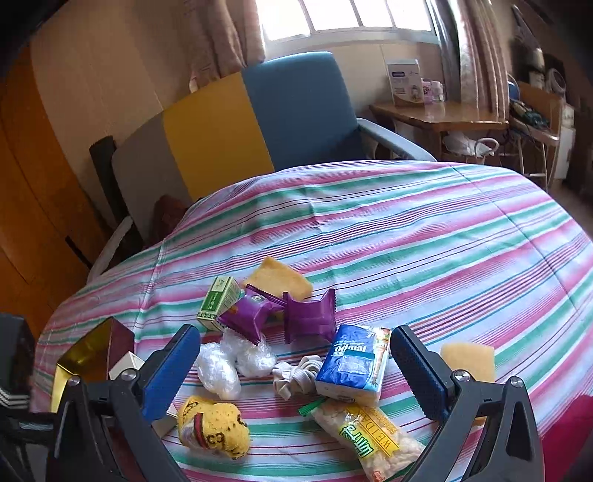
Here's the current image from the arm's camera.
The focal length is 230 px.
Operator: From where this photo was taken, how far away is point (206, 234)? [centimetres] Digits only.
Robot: 43.8
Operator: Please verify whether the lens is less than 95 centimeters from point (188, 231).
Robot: Yes.
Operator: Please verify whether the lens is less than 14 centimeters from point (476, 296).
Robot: No.
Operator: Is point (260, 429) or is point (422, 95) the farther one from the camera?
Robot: point (422, 95)
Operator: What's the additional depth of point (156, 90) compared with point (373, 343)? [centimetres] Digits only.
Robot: 58.3
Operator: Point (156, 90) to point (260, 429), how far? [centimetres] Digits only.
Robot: 138.2
